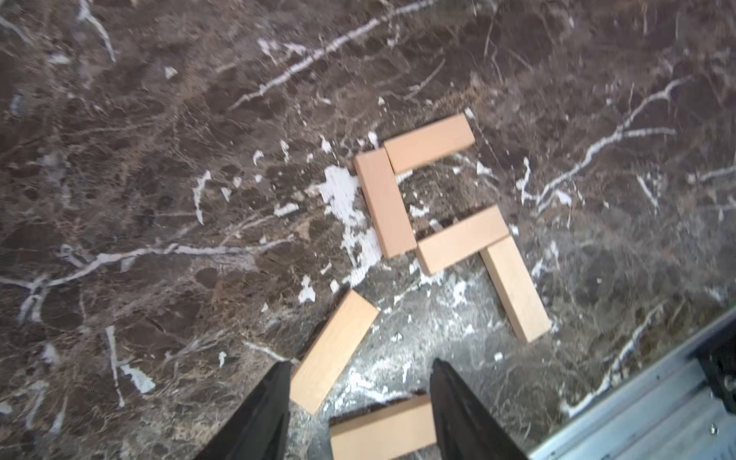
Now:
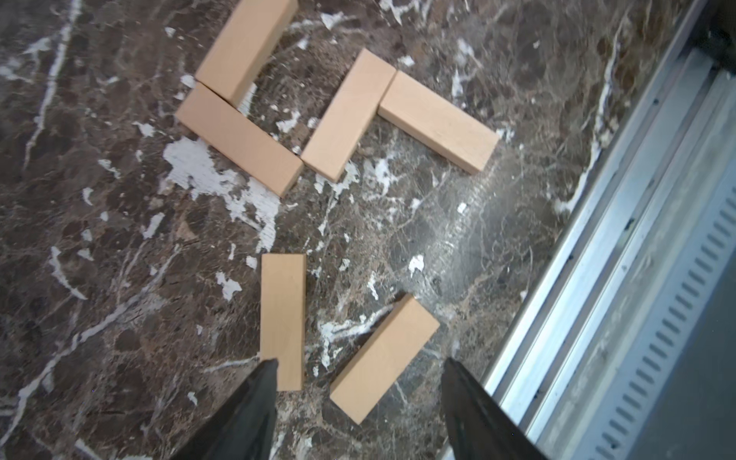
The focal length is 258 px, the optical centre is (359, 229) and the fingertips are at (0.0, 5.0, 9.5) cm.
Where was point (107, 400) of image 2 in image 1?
[158, 311]
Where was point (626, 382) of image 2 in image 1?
out of view
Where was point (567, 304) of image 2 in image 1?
out of view
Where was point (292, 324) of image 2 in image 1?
[339, 357]
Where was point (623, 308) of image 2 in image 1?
out of view
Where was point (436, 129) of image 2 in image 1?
[514, 291]
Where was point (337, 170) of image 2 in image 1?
[435, 270]
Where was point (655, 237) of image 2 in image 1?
out of view
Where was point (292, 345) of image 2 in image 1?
[331, 375]
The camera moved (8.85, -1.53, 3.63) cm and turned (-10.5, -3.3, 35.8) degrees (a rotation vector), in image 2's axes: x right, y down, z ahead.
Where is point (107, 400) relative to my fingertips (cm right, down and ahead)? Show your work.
In image 1: (158, 311)
Lens distortion: small
Corrected for the turn = (158, 311) rotated by (10.5, 3.3, -35.8) degrees = (256, 348)
Shift in x = 256 − 107 = 149 px
Pixels from centre = 256 − 359 = -103 px
Depth = (focal length × move right − pixels from centre × move ahead) / shift = (258 × 8.85 − (-103) × 3.63) / 149 = (2283.3 − (-373.89)) / 149 = 2657.19 / 149 = 17.8 cm
Right of the camera ≈ -17.4 cm
Down from the camera ≈ 11.1 cm
Offset = (right, down, depth) − fingertips = (-17.4, 11.1, 17.8) − (0.0, 5.0, 9.5) = (-17.4, 6.1, 8.3) cm
Would closing now pinch that exact spot? no
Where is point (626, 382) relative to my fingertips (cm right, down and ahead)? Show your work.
In image 1: out of view, so can't triangulate
Estimated depth ≈ 20.5 cm
Right of the camera ≈ 21.4 cm
Down from the camera ≈ 11.4 cm
Offset = (right, down, depth) − fingertips = (21.4, 11.4, 20.5) − (0.0, 5.0, 9.5) = (21.4, 6.4, 11.0) cm
Would closing now pinch that exact spot? no
